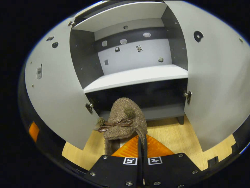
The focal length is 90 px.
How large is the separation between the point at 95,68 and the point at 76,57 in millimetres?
190

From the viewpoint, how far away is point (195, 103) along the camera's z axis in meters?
0.206

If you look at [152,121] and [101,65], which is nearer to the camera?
[152,121]

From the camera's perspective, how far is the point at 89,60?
45.2 centimetres

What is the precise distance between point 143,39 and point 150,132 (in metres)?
0.660

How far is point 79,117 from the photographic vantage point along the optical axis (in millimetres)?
311

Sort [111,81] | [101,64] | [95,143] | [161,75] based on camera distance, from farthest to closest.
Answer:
[101,64]
[95,143]
[111,81]
[161,75]

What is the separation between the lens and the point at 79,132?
279 millimetres

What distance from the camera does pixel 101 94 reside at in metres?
0.525

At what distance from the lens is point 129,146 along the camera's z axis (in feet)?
0.319

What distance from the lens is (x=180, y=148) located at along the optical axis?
249mm

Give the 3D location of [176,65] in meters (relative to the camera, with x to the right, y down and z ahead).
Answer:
(0.288, -0.192, 0.389)

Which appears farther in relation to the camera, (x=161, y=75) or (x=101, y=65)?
(x=101, y=65)

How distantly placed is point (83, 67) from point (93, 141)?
522 mm

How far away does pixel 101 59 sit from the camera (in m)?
0.556

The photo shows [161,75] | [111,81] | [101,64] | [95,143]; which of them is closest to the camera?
[161,75]

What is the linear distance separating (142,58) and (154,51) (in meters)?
0.101

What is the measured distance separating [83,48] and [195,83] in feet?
1.921

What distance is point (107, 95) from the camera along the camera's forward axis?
59.0 centimetres

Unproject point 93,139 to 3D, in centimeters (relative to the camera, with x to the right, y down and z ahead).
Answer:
(-23.1, 34.5, 46.2)

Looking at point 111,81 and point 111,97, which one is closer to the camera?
point 111,81

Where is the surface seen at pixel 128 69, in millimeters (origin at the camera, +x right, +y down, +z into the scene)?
(16, -198, 563)

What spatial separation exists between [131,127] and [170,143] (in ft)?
1.120
